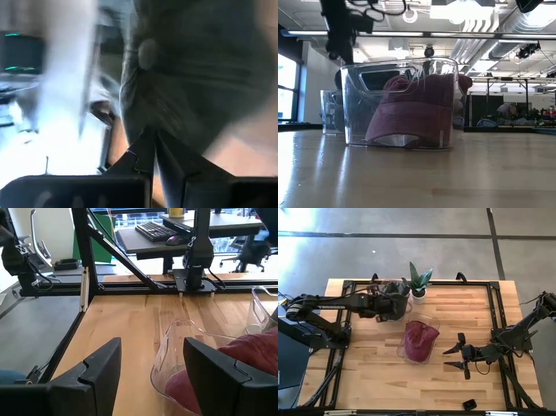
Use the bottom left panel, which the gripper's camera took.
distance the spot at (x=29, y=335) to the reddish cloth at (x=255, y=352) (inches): 84.2
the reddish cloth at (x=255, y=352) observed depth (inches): 10.2
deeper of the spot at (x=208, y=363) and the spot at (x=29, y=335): spot at (x=29, y=335)
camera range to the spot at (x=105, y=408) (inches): 2.8
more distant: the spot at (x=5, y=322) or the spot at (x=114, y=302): spot at (x=5, y=322)
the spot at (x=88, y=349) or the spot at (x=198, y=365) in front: spot at (x=198, y=365)
